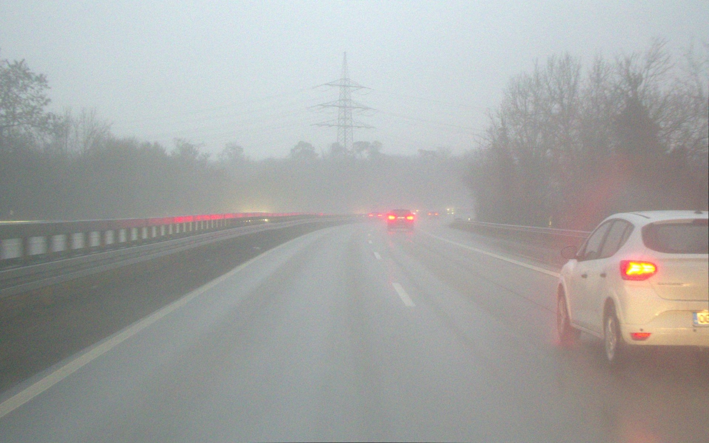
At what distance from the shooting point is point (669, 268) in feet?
33.6

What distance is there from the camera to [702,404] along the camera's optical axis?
9980 millimetres

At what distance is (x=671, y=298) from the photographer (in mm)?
10136

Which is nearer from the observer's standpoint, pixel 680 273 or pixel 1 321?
pixel 680 273

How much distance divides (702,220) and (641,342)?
111cm

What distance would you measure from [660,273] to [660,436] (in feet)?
4.33

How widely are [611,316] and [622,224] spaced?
5.90 ft

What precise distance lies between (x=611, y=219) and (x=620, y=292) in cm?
156

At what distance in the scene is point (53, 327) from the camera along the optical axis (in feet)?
48.6

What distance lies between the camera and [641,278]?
422 inches

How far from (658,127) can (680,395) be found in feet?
156

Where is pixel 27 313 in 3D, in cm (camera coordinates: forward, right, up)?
(1679, -430, -128)

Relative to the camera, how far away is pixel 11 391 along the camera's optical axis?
10.4 m

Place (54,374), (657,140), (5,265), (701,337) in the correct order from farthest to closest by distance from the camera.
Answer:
1. (657,140)
2. (5,265)
3. (54,374)
4. (701,337)

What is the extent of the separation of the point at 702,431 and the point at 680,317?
2.94 ft

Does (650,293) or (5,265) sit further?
(5,265)

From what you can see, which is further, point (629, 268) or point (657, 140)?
point (657, 140)

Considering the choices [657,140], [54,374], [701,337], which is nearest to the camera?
[701,337]

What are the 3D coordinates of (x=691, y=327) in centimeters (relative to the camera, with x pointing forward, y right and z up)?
(1000, 268, -86)

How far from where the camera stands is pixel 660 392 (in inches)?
398

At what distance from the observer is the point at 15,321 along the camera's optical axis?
50.2 feet

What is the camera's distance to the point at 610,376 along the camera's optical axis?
1005 cm

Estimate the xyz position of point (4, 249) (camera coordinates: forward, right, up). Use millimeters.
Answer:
(15178, -4170, -392)
